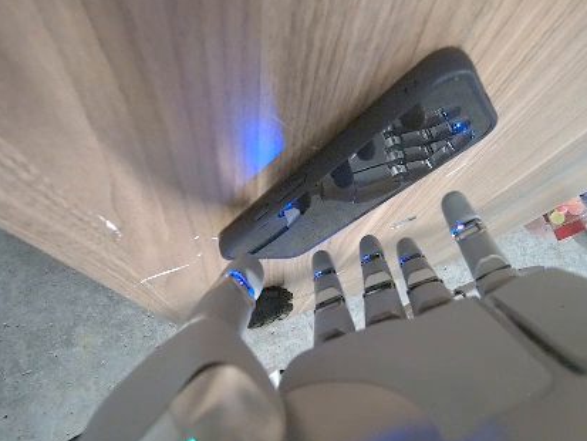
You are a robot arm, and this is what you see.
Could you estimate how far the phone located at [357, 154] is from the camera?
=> 5.8 inches
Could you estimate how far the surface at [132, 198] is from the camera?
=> 5.8 inches
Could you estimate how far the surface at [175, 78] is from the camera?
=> 4.0 inches
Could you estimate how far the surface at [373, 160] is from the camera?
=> 6.2 inches
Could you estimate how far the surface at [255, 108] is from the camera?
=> 4.7 inches
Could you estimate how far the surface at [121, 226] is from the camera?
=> 6.5 inches
